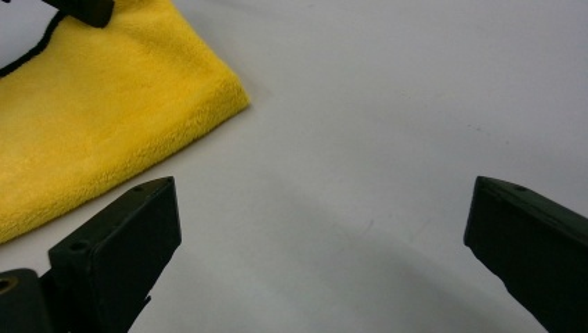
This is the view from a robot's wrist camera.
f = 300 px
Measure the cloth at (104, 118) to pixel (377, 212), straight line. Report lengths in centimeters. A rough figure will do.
18 cm
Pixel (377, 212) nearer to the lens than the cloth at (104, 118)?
Yes
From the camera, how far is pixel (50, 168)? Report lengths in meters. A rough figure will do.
0.18 m
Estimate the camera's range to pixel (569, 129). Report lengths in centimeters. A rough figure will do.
15 cm
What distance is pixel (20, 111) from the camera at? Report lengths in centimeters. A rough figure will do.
22 cm
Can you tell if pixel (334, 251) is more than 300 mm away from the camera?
No
